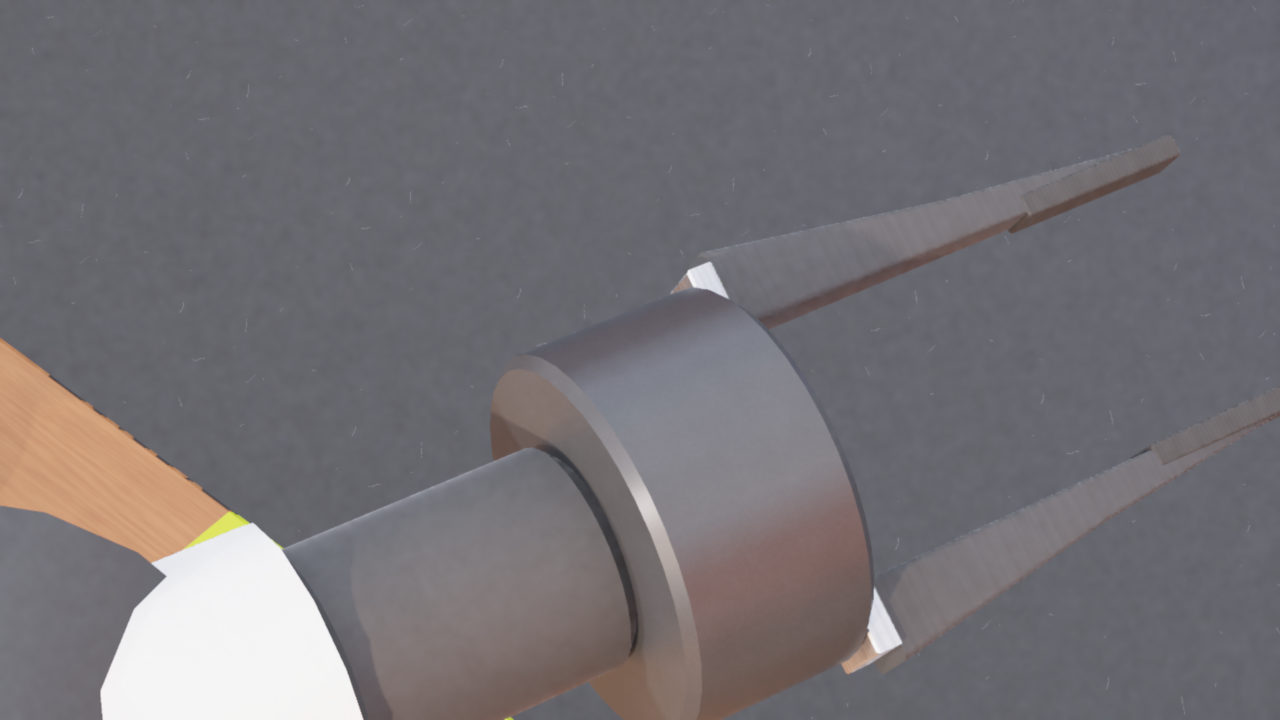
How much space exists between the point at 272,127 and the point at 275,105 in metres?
0.02

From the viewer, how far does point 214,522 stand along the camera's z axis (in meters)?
0.81

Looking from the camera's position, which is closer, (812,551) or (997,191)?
(812,551)

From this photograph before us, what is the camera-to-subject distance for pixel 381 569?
52.6 cm

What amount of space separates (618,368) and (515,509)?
0.03 m

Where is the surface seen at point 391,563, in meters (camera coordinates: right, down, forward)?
(-0.046, 0.038, 0.527)

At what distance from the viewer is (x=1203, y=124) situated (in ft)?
6.54

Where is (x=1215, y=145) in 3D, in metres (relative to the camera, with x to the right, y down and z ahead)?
(0.400, -0.149, 1.979)

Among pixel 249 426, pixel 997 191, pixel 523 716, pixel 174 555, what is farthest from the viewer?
pixel 249 426

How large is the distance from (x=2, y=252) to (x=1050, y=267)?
695 mm

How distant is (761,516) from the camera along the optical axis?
1.740 ft

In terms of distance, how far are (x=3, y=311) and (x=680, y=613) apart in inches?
54.59

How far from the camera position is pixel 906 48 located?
2.03 metres

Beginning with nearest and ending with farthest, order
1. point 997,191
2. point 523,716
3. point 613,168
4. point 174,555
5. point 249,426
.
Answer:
point 174,555 → point 997,191 → point 523,716 → point 249,426 → point 613,168

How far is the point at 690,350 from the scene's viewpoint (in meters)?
0.54

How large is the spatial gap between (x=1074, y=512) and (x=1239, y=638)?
1.16 m

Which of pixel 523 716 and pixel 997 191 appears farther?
pixel 523 716

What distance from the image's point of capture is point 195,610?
1.672 ft

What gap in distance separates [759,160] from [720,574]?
1.44 metres

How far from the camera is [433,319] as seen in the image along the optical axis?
185.2 centimetres

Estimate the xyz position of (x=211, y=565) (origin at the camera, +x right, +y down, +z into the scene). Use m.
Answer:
(-0.078, 0.037, 0.519)

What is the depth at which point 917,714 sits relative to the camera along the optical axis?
1662 mm
